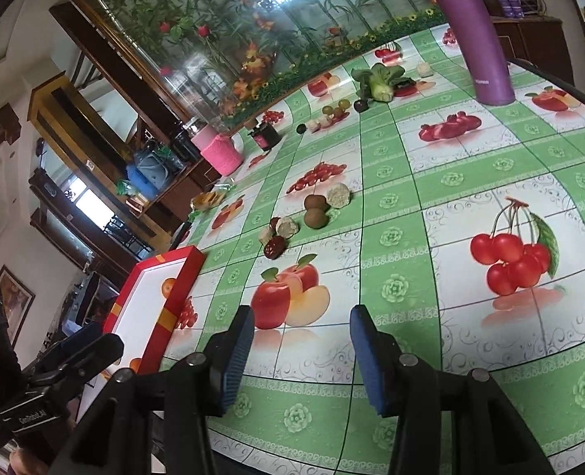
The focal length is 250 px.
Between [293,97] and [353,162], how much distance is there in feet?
1.409

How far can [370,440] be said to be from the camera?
106 mm

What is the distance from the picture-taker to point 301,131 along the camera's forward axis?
20.79 inches

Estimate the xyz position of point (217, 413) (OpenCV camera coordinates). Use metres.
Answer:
(-0.024, 0.055, 0.063)

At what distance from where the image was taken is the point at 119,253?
320.6cm

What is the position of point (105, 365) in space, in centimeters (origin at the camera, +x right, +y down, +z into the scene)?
(-11.8, 7.8, 11.0)

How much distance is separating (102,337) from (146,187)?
192.0 cm

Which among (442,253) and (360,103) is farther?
(360,103)

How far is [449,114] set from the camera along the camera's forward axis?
26.4cm

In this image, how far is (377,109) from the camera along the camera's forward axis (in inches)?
15.61

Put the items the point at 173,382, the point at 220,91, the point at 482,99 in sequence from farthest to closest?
the point at 220,91 > the point at 482,99 > the point at 173,382

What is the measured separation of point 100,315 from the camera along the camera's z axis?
3103 mm

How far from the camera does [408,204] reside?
213 mm

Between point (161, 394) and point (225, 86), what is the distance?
5.246 feet

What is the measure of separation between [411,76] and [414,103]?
173 mm

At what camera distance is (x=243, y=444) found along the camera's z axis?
0.470 ft

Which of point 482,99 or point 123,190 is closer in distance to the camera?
point 482,99
